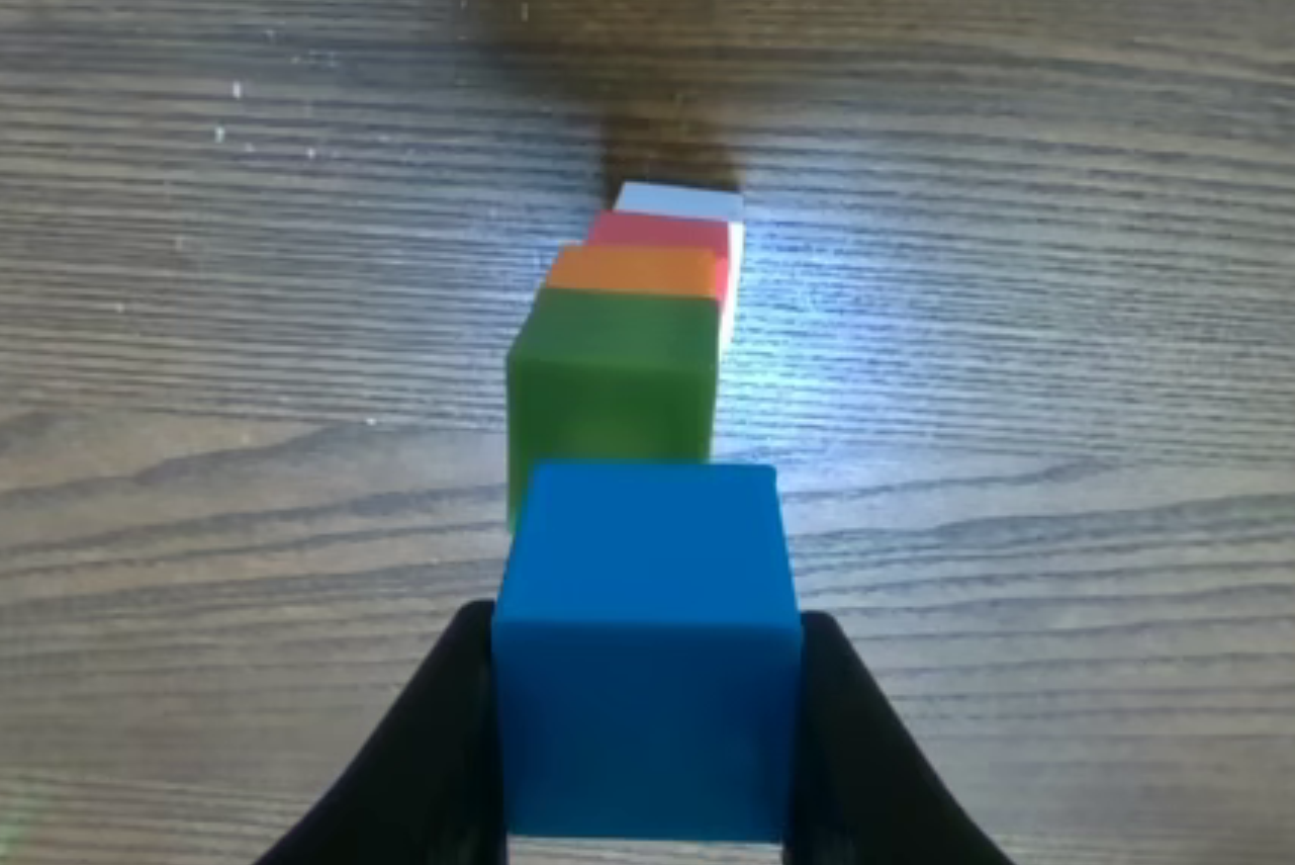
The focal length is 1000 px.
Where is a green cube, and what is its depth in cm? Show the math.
Position in the image: (614, 380)
Endpoints: (507, 405), (714, 405)
Size in the image = 714 - 507 = 207 px
True size ≈ 2.6 cm
Depth = focal length * true size / size in the image = 1000 * 2.6 / 207 = 12.6 cm
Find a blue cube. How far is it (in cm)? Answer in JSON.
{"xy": [644, 599], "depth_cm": 8.5}
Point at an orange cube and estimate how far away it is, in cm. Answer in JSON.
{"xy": [644, 271], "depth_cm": 15.6}
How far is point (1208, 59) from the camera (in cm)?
20.0
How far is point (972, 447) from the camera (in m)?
0.235
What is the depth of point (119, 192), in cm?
22.5
